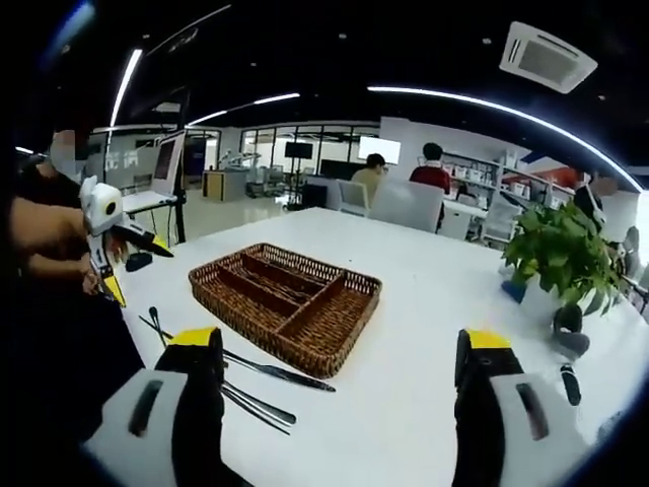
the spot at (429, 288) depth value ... 53.8 centimetres
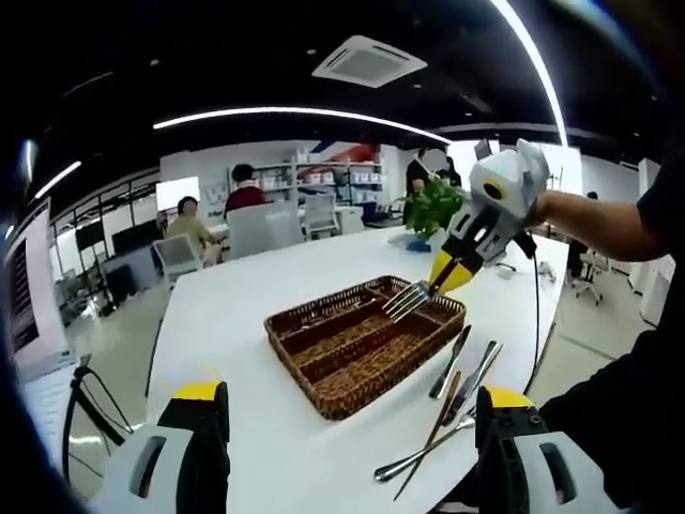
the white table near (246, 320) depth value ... 51.0 centimetres
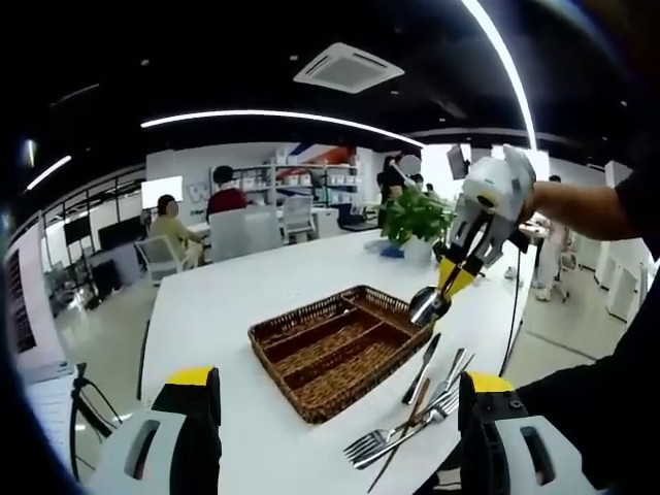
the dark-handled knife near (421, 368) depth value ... 37.0 centimetres
